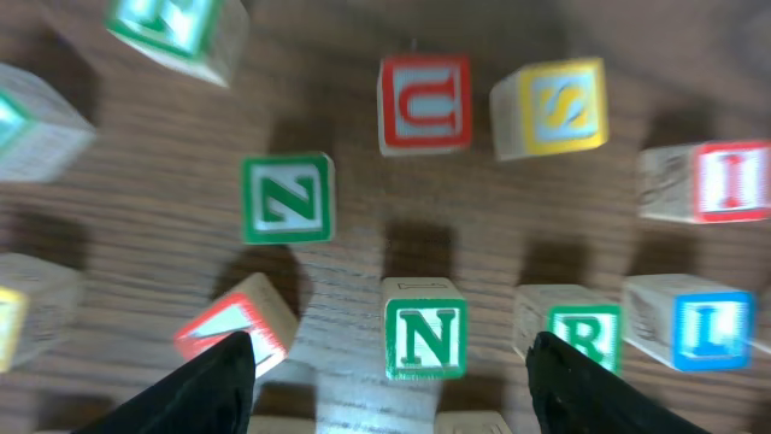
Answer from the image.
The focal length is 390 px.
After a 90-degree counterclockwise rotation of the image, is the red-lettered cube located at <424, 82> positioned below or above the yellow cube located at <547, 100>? below
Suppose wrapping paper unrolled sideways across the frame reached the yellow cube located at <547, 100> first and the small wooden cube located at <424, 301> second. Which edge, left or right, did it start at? right
